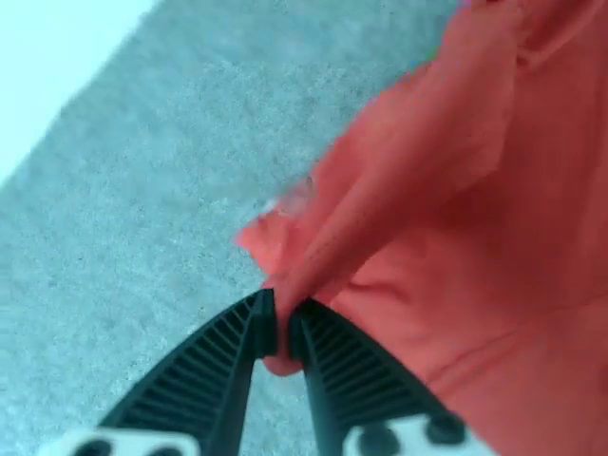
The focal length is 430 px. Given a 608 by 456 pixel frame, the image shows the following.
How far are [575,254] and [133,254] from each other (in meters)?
0.290

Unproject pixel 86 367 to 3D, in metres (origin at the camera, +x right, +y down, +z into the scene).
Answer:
(-0.168, 0.108, 0.337)

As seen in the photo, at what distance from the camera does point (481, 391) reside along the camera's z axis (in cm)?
21.0

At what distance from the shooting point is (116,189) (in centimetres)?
35.0

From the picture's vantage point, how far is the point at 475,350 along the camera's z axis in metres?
0.213

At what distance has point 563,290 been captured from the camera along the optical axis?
0.201 m

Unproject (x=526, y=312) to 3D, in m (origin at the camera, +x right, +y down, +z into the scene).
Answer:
(0.107, 0.040, 0.205)

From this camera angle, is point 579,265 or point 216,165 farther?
point 216,165

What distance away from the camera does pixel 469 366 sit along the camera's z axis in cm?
21.3

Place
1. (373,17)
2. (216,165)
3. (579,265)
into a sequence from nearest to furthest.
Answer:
(579,265) < (373,17) < (216,165)

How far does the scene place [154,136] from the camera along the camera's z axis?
0.343 meters

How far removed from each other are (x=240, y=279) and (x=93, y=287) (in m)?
0.135

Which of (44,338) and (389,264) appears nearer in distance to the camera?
(389,264)

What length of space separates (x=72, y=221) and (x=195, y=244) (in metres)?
0.128

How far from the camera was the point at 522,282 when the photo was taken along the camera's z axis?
0.205 m

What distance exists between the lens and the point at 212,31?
13.23 inches

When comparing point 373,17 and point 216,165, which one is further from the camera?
point 216,165

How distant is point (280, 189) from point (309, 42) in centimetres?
10.6

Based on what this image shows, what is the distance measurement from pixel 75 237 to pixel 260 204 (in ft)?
0.573

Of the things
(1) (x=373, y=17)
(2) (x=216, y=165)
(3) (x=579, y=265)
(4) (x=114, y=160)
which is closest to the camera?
(3) (x=579, y=265)

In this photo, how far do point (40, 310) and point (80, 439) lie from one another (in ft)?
1.139

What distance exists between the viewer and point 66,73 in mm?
370

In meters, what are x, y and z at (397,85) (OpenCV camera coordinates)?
(0.059, -0.089, 0.267)
